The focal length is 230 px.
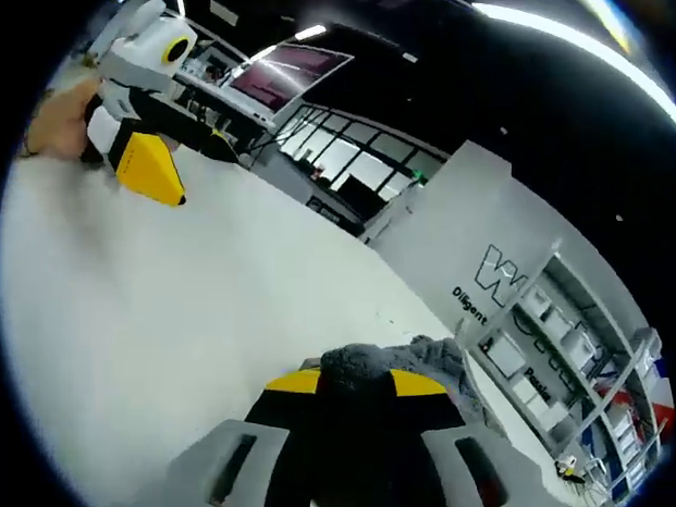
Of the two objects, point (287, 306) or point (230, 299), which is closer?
point (230, 299)

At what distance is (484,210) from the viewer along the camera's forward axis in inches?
85.47

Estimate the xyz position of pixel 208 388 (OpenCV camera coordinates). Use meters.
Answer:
(-0.070, 0.070, 0.092)

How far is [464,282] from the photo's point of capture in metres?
2.17

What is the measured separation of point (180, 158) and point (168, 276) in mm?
345

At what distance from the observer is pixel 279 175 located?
2254 millimetres

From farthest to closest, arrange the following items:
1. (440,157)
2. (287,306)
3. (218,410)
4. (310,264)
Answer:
(440,157) → (310,264) → (287,306) → (218,410)

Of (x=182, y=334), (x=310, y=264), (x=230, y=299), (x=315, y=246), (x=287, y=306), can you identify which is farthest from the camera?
(x=315, y=246)

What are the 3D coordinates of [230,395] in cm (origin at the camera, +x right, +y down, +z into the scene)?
(-6.0, 7.6, 9.8)

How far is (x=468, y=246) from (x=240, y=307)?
8.298 feet

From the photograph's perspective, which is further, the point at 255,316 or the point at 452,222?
the point at 452,222

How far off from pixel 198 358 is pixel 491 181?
293.8 centimetres

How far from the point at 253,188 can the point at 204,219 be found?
309mm

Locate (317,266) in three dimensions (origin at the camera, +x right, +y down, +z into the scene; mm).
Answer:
(-33, 20, 371)

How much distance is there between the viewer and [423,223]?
2519 millimetres

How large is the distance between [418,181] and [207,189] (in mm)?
2697

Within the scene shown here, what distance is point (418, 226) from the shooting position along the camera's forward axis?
254.4cm

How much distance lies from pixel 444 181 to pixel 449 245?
0.80 metres

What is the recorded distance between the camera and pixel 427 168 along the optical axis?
276.6 cm

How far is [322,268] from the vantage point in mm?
382

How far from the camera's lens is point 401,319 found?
0.42m

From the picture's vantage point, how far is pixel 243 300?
178 mm

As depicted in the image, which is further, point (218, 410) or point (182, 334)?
point (182, 334)
